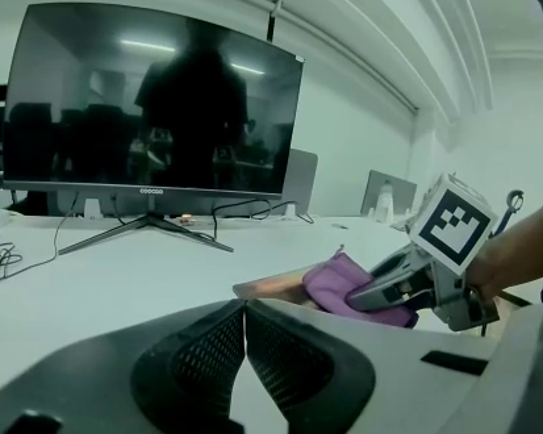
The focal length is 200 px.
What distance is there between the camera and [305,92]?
3.090ft

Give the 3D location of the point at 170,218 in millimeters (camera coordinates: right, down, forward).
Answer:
(-273, 8, 493)

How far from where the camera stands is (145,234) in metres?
0.382

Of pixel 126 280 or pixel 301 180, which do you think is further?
pixel 301 180

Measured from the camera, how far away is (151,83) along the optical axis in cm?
26.5

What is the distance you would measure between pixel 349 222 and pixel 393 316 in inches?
26.12

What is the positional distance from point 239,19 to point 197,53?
673 mm

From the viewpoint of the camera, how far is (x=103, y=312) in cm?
17.1

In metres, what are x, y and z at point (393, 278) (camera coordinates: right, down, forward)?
(0.139, 0.069, 0.209)

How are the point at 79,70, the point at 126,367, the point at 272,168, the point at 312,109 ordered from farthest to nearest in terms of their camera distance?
the point at 312,109
the point at 272,168
the point at 79,70
the point at 126,367

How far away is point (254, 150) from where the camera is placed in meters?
0.421

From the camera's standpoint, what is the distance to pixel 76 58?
0.175 meters

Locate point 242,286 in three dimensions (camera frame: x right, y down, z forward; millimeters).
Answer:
(-42, 106, 293)

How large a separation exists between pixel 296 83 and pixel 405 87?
1.580 m

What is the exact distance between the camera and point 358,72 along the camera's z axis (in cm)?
110.8

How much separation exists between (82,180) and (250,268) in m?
0.350

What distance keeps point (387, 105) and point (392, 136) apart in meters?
0.261

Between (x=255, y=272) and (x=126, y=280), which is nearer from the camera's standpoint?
(x=126, y=280)

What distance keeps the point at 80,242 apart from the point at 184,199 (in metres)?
0.286

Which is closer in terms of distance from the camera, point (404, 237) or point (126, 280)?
point (126, 280)

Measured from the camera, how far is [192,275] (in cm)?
29.5

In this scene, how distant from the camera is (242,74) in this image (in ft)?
1.131

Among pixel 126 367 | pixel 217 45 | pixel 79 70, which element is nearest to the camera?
pixel 126 367
